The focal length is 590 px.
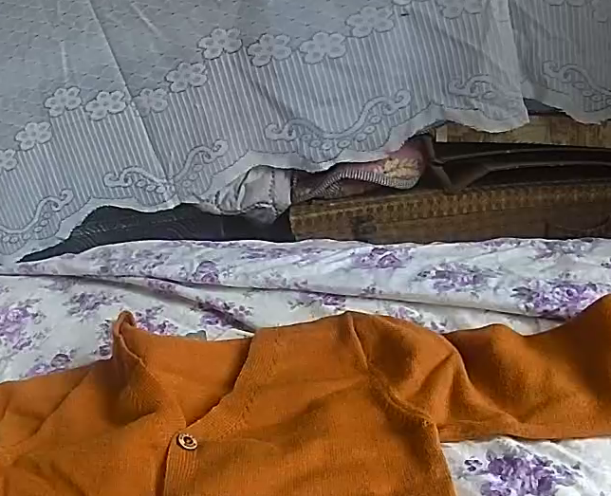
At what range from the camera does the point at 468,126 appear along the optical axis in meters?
0.653

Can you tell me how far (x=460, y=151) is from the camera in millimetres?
711

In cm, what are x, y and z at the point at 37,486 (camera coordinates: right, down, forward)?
(-16.7, 14.2, 31.3)

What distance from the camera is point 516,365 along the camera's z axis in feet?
1.221

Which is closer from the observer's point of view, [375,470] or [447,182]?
[375,470]

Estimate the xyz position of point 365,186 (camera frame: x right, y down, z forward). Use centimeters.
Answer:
(7.7, -8.0, 74.8)

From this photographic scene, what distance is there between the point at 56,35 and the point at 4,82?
0.316 ft

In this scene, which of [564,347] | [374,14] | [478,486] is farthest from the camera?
[374,14]

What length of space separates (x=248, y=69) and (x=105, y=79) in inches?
7.29

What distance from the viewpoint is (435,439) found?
317 mm

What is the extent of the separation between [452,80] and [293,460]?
488 mm

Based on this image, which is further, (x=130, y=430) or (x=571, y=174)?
(x=571, y=174)

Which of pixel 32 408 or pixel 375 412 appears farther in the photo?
pixel 32 408

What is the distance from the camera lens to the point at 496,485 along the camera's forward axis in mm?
286

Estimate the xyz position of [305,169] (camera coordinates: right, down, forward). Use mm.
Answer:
(1, -96, 706)

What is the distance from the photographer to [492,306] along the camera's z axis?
0.425 m

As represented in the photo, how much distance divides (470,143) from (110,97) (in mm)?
454

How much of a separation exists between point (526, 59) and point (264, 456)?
544 mm

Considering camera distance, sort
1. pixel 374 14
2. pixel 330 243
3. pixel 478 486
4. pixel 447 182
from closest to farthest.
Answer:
pixel 478 486 → pixel 330 243 → pixel 374 14 → pixel 447 182

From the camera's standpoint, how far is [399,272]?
479mm

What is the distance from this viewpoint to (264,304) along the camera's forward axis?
1.634 feet

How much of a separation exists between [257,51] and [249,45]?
0.49 inches

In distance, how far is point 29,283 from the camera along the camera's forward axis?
2.050ft
